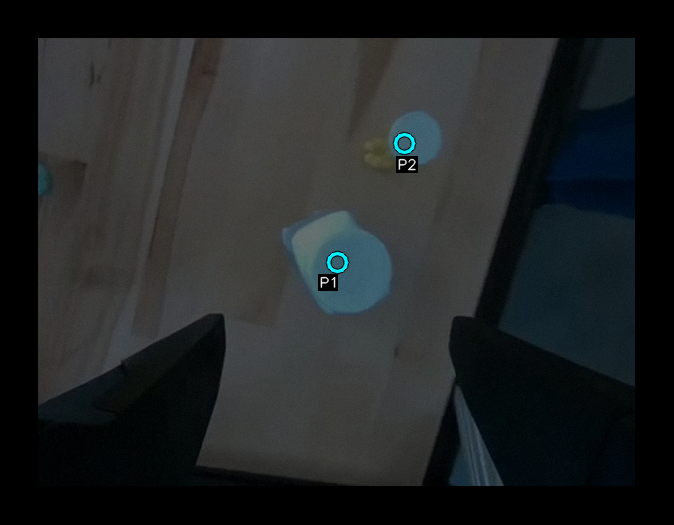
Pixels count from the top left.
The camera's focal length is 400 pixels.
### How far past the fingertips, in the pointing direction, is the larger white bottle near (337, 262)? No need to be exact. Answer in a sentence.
Along the tool axis, the larger white bottle near (337, 262) sits beyond the tool tip by 7 centimetres.

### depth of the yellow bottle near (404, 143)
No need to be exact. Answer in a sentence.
Along the camera's viewing axis, the yellow bottle near (404, 143) is 20 centimetres out.

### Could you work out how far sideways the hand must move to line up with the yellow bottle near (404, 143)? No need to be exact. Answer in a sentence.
The left-right offset of the yellow bottle near (404, 143) with respect to the end effector is 4 centimetres to the right.

